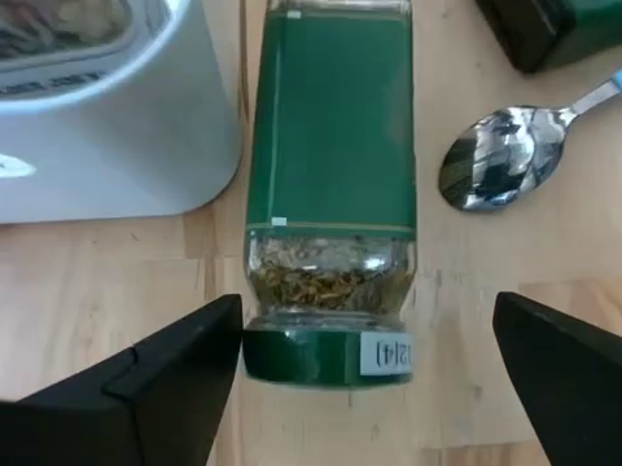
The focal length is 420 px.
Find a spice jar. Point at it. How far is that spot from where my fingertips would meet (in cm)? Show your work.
Where the fingertips would meet: at (370, 310), depth: about 11.0 cm
Spice jar: at (332, 214), depth: about 9.9 cm
Forward = object depth - fingertip depth = 9.9 - 11.0 = -1.1 cm
Right of the fingertips: about -1.0 cm
Down from the fingertips: about -2.4 cm
Straight-line distance = sqrt(forward^2 + right^2 + down^2) = sqrt((-1.1)^2 + (-1.0)^2 + (-2.4)^2) = 2.8 cm
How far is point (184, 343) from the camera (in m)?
0.076
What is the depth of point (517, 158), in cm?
13.9
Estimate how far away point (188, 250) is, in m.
0.140
